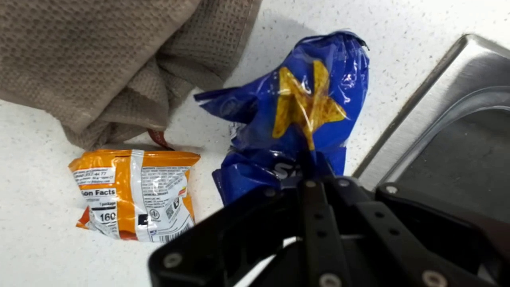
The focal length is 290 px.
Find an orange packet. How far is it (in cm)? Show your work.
Pixel: (134, 195)
Edge pixels: (80, 192), (191, 198)
Size in the image = sqrt((191 - 80)^2 + (198 - 192)^2) = 111 px
True size ≈ 10.0 cm
Depth = focal length * true size / size in the image = 290 * 10.0 / 111 = 26.1 cm
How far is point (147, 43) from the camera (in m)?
0.191
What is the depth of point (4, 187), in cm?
30.7
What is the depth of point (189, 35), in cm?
20.5
